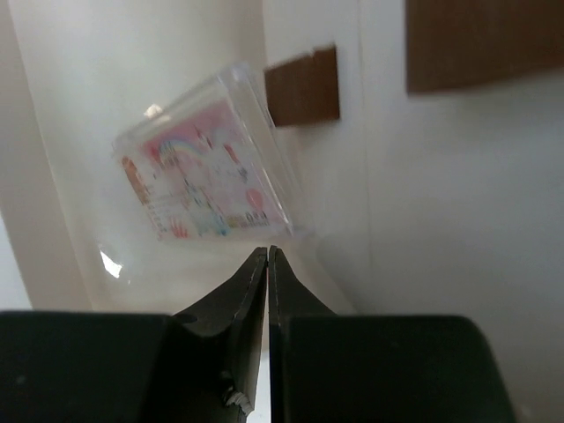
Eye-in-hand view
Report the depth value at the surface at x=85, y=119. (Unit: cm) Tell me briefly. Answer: Maybe 20.1 centimetres.
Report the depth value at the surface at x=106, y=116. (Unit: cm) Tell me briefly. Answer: Maybe 20.3 centimetres.
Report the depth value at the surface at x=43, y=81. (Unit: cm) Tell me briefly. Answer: Maybe 18.5 centimetres.
